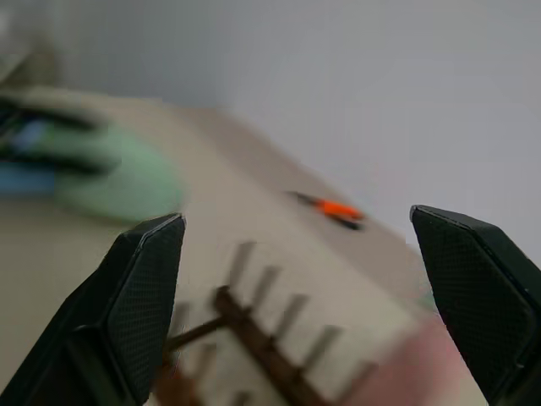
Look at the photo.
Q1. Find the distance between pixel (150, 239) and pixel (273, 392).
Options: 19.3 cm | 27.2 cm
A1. 27.2 cm

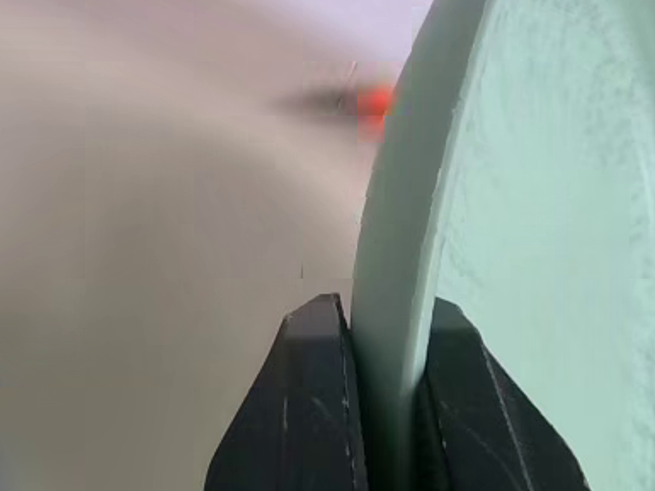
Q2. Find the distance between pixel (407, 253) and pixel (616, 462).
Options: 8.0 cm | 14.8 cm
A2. 14.8 cm

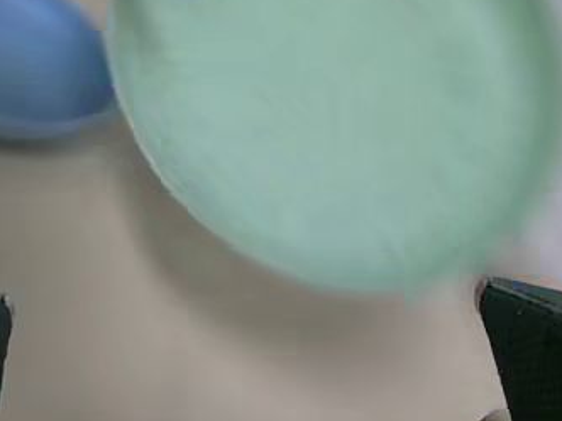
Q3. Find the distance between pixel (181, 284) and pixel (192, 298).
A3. 0.9 cm

